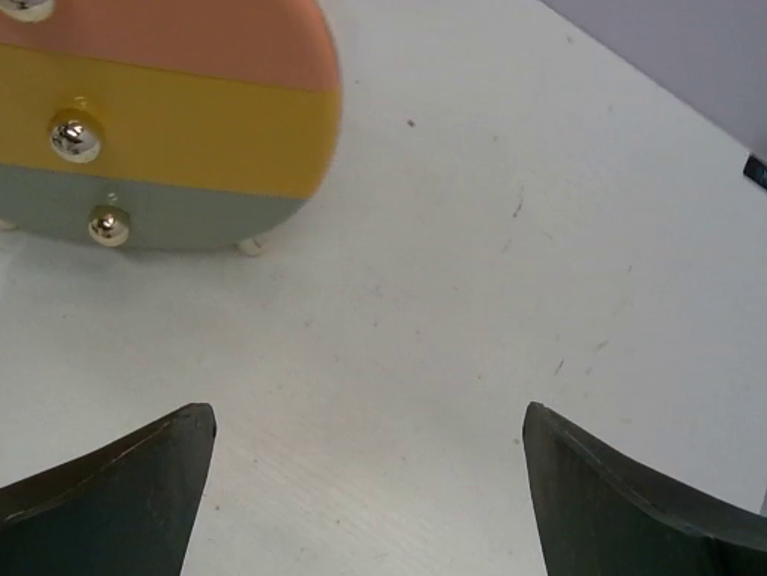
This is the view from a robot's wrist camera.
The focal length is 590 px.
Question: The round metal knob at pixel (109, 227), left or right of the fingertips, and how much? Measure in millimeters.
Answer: Left by 145 mm.

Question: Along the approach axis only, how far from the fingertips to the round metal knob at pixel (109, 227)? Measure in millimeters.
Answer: Approx. 164 mm.

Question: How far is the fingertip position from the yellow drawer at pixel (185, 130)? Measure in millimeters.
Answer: Approx. 175 mm.

